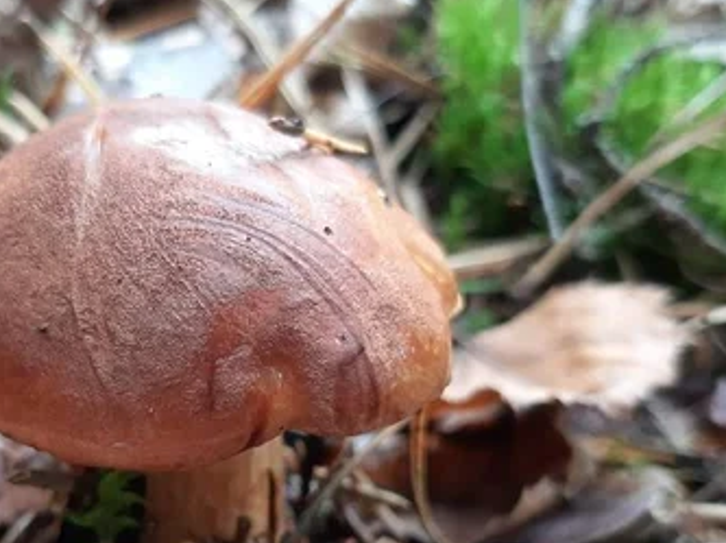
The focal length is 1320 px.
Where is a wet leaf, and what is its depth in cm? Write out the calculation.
Position in the image: (576, 350)
Endpoints: (452, 376), (683, 330)
Span in pixels = √((683 − 452)² + (376 − 330)²) = 236 px
Real span ≈ 3.1 cm
Depth = focal length × real span ÷ span in pixels = 1320 × 3.1 ÷ 236 = 17.3 cm
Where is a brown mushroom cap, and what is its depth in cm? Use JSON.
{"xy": [182, 291], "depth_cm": 12.9}
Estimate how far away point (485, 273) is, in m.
0.199
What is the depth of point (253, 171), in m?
0.136
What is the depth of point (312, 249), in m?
0.131
